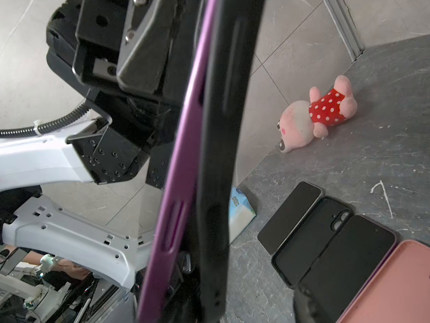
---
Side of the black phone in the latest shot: right.
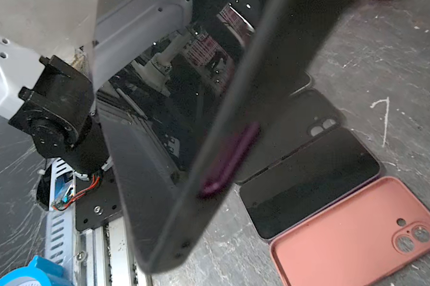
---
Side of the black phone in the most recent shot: right.
